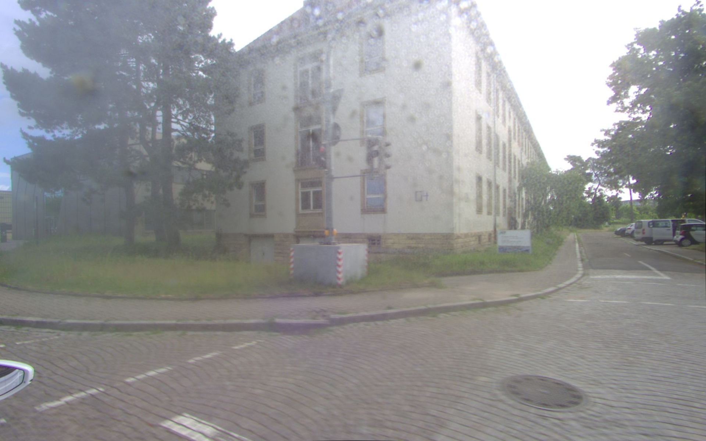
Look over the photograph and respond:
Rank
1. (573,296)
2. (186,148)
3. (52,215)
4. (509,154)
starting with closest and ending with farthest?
(573,296) → (186,148) → (509,154) → (52,215)

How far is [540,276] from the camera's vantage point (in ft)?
36.3

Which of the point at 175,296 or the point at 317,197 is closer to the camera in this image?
the point at 175,296

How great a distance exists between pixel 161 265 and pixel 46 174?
29.6 ft

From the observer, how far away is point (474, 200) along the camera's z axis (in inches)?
789

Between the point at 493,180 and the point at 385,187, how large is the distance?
1011 cm

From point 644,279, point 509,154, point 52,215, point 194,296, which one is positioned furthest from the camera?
point 52,215

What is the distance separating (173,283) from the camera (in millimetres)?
8642

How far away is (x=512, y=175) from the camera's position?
105 feet

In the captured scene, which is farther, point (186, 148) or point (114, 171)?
point (186, 148)

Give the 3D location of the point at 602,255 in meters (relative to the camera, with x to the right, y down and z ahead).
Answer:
(12.53, 1.40, 18.20)

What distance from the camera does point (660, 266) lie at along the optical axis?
13108 millimetres

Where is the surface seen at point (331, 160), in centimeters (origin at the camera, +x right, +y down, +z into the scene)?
(-55, -162, 907)

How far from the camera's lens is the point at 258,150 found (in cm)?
2580

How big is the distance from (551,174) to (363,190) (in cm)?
2133

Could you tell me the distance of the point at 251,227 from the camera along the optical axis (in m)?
23.6

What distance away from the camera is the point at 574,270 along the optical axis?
12.5 metres

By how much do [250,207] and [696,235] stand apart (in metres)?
29.3

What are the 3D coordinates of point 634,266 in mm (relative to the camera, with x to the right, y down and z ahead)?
(10265, 1368, 13179)

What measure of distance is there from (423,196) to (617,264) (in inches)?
321

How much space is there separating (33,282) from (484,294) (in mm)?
11106

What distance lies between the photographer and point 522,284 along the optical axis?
9.74 meters

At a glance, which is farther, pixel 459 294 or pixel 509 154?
pixel 509 154
